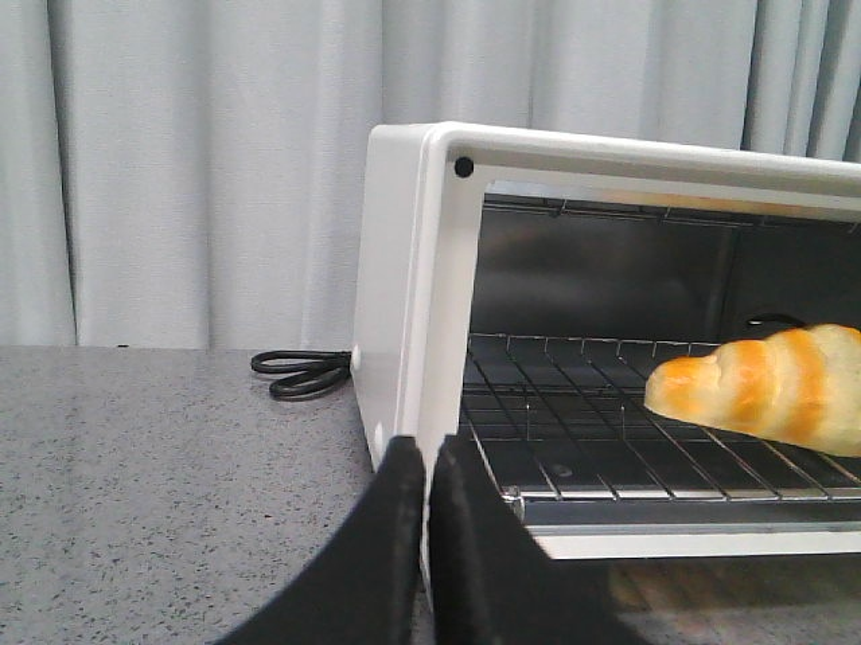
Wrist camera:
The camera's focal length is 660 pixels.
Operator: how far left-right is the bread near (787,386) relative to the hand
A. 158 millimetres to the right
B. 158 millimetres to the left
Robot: A
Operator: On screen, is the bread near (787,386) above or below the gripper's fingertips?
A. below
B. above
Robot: B
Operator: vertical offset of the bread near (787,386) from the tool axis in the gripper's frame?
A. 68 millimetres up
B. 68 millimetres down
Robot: B
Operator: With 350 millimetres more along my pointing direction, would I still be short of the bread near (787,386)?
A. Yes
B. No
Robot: B
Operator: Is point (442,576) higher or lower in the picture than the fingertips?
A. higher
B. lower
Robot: B
